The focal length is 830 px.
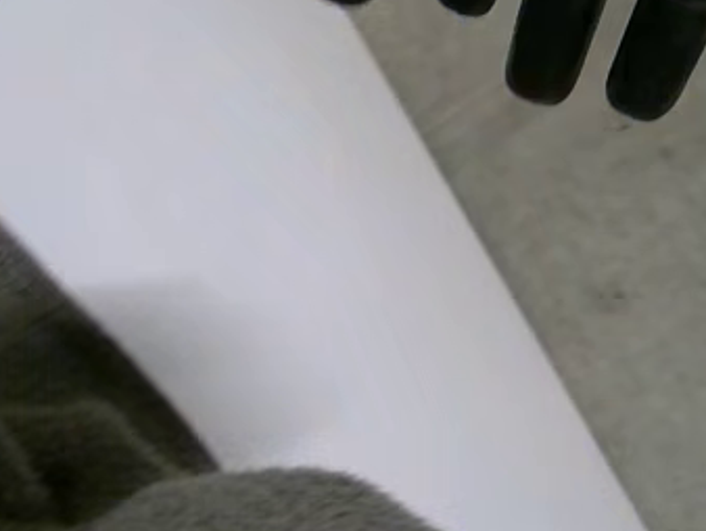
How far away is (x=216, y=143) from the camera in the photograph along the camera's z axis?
476 millimetres

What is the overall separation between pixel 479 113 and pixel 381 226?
0.191 m

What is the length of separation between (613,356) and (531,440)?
12.5 cm

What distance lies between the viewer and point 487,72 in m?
0.715

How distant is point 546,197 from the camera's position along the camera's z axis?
0.698 metres

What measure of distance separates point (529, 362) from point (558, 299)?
0.065 meters

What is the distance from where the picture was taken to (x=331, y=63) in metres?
0.671

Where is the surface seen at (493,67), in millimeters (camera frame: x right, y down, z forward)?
(121, -170, 712)

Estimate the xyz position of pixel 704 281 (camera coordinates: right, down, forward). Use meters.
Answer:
(0.270, 0.012, 0.641)

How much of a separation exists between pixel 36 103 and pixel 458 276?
36.4 centimetres

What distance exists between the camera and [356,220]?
559mm

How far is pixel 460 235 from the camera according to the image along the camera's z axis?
2.287 feet

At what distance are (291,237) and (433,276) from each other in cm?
16.0

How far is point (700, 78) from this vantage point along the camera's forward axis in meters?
0.630

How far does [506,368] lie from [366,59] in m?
0.308

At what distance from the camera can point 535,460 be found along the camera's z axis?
59.1 centimetres

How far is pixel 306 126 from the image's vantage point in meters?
0.576

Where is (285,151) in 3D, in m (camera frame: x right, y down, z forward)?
(-0.044, -0.074, 0.531)
